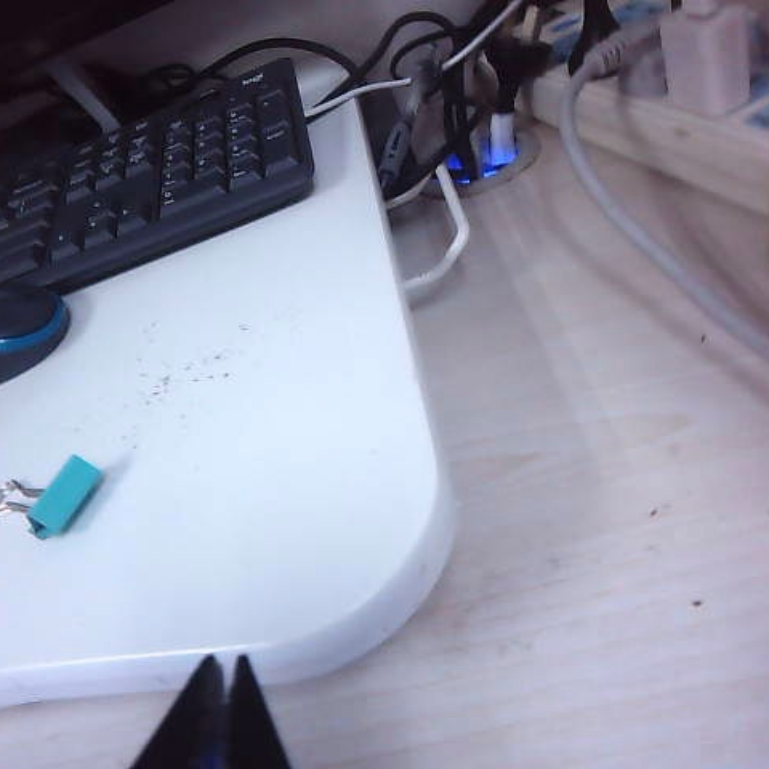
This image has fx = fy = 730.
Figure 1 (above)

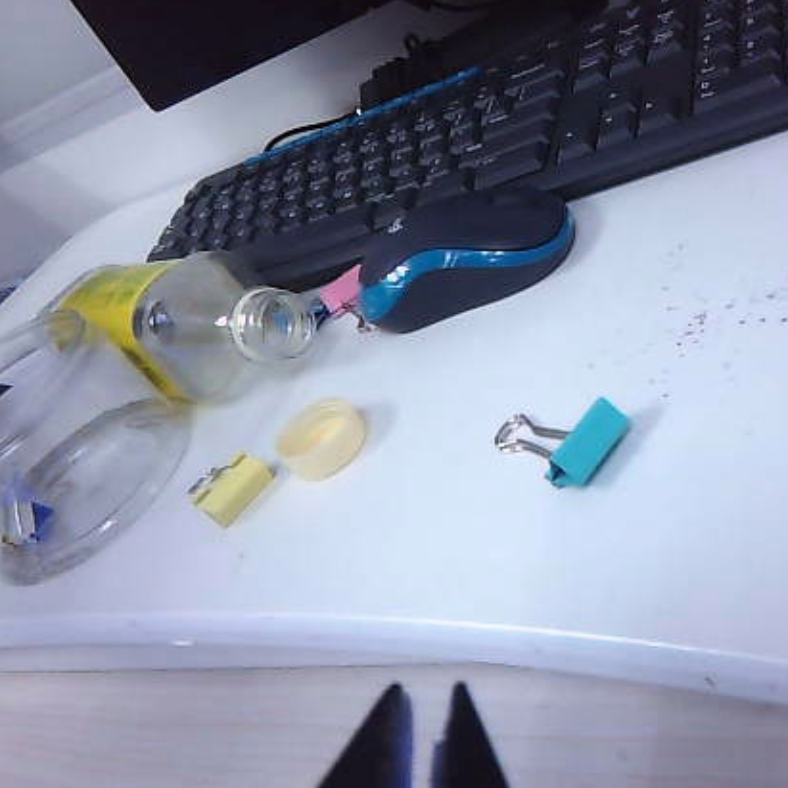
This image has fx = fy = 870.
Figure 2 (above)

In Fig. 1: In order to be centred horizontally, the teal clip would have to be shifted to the right.
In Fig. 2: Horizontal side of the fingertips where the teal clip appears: right
